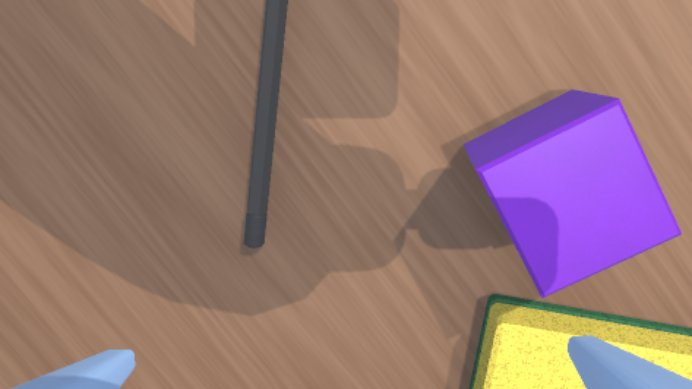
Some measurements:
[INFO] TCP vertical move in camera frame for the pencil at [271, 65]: up
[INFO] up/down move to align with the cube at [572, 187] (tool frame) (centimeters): up by 2.1
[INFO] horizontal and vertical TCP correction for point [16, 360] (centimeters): left by 15.4 and down by 6.7
